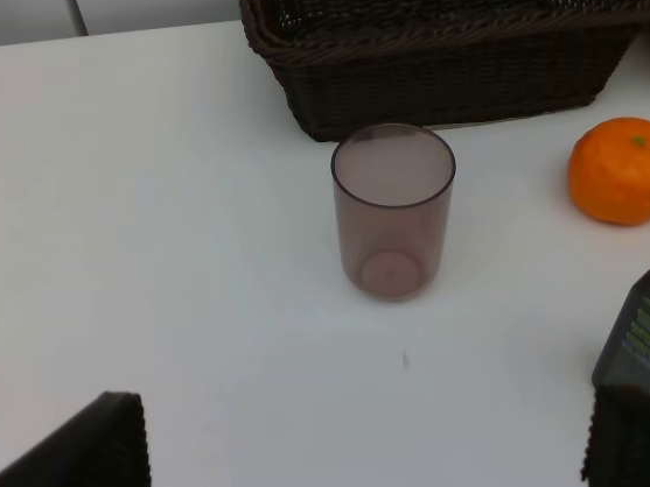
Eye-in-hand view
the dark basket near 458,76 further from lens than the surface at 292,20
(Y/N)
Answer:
N
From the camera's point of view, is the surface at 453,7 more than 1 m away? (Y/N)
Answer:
N
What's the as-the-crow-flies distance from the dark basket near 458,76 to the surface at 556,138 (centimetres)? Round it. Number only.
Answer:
10
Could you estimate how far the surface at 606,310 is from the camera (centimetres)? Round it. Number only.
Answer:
44
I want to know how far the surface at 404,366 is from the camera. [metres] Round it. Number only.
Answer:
0.43
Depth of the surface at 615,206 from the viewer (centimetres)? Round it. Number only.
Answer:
47
